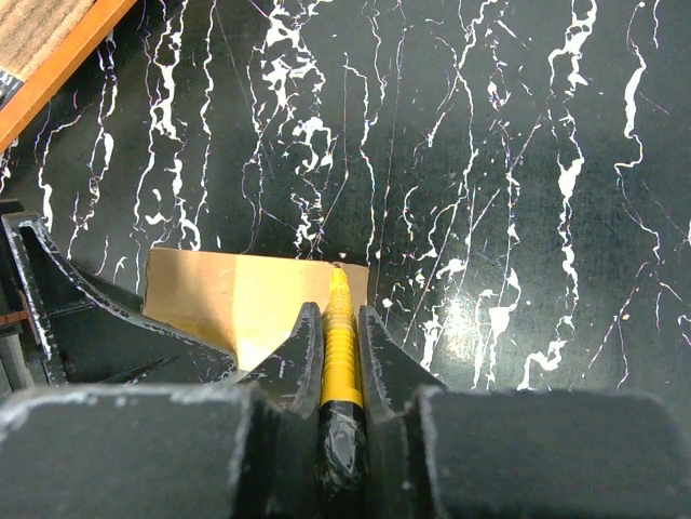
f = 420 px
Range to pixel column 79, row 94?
Approx. 36.8 centimetres.
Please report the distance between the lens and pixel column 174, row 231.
Approx. 34.7 centimetres.
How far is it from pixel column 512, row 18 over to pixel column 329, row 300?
Approx. 27.1 centimetres.
